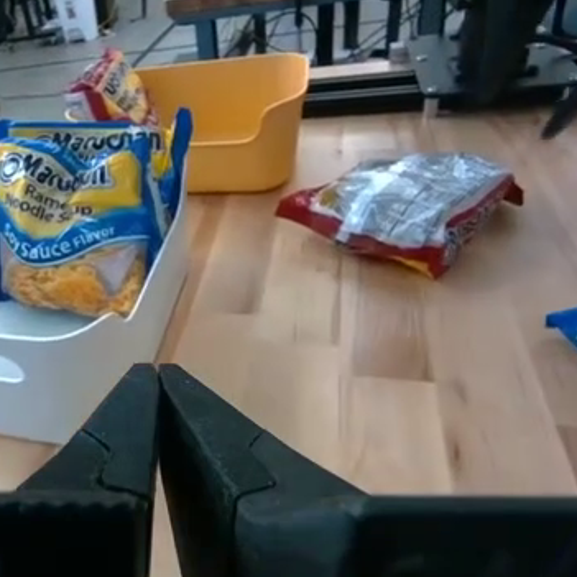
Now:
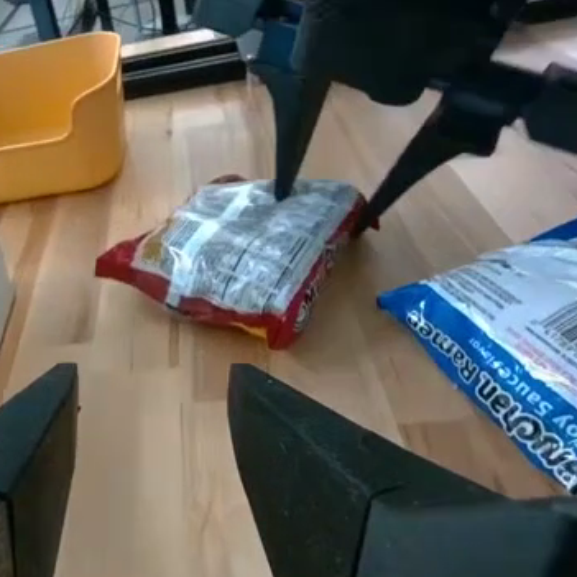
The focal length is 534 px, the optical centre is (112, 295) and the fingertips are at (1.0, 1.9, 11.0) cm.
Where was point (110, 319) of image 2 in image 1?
[276, 299]
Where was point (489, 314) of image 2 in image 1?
out of view
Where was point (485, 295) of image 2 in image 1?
out of view
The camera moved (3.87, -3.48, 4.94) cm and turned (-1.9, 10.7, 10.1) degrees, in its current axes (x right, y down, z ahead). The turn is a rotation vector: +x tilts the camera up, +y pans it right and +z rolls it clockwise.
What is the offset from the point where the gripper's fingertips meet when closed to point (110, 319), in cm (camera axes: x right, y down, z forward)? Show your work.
In image 1: (276, 299)
Lens distortion: small
Without the rotation = (276, 299) rotated by (1.9, -10.7, -10.1) degrees = (169, 262)
Disparity in x = 169 - 110 = 59 px
Pixels from centre = 169 - 112 = 57 px
Depth = (focal length * move right - pixels from centre * move ahead) / disparity = (534 * 3.87 - 57 * 4.94) / 59 = (2066.58 - 281.58) / 59 = 1785 / 59 = 30.3 cm
Right of the camera = (x - centre x) * depth / focal length = (110 - 112) * 30.3 / 534 = -0.1 cm
Down from the camera = (y - centre y) * depth / focal length = (319 - 295) * 30.3 / 534 = 1.4 cm
From the fingertips = (right, down, depth) - fingertips = (-0.1, 1.4, 30.3) - (1.0, 1.9, 11.0) = (-1.1, -0.5, 19.3) cm
Is that point where the fingertips would close? no
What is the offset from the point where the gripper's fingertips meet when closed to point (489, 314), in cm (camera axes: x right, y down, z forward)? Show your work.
In image 1: out of view, so can't triangulate
Depth by eye ~ 20.9 cm
Right of the camera ~ 14.9 cm
Down from the camera ~ 0.8 cm
From the fingertips = (right, down, depth) - fingertips = (14.9, 0.8, 20.9) - (1.0, 1.9, 11.0) = (13.9, -1.1, 9.9) cm
Is that point where the fingertips would close? no
